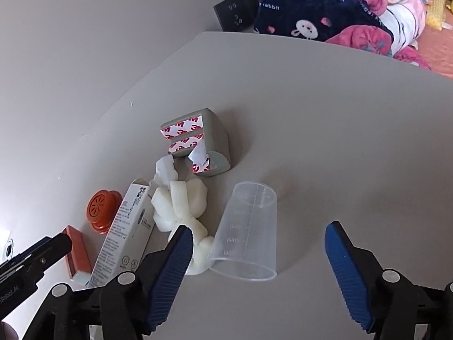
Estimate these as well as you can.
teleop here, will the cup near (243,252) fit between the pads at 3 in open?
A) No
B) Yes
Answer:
B
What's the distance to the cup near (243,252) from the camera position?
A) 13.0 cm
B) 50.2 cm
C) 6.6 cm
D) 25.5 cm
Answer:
A
